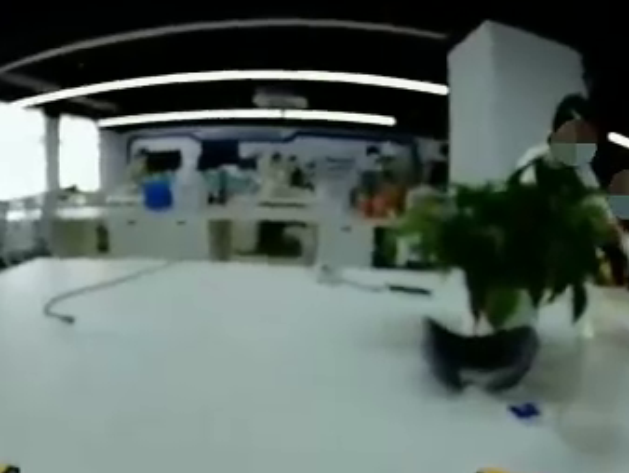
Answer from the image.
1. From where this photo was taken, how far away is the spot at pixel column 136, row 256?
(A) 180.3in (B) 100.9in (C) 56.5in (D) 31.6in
(B) 100.9in
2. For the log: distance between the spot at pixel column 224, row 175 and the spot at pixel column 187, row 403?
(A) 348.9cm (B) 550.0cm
(A) 348.9cm
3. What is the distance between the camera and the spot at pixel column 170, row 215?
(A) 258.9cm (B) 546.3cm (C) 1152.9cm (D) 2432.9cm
(A) 258.9cm
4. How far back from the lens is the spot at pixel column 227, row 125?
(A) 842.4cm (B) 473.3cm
(B) 473.3cm
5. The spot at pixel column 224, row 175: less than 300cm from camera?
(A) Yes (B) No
(B) No
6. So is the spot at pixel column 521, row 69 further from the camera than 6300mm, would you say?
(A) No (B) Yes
(A) No
